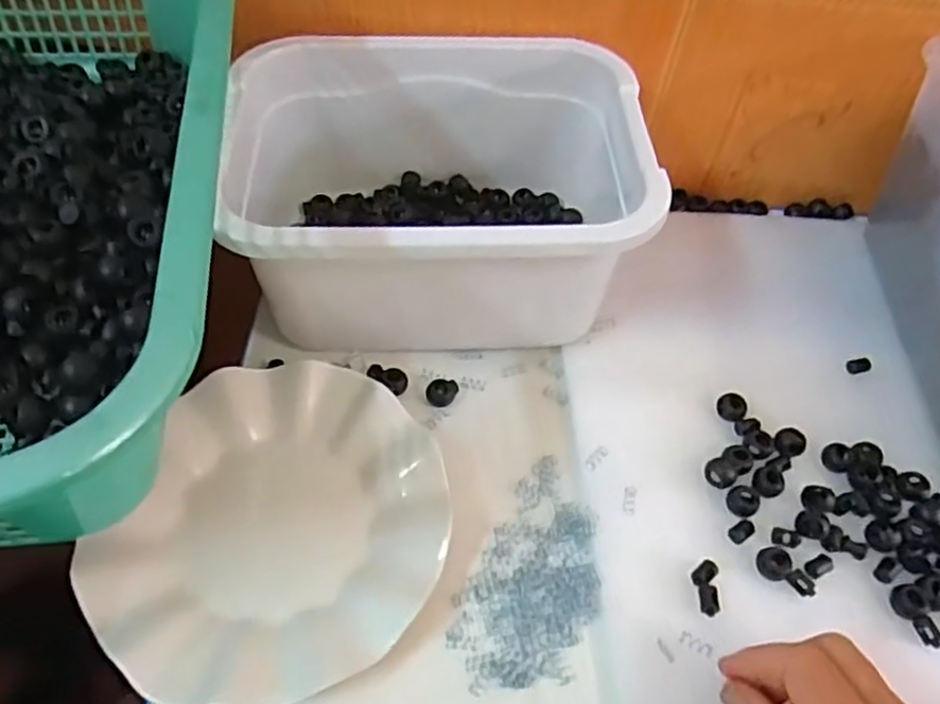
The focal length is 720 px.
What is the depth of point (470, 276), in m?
0.40
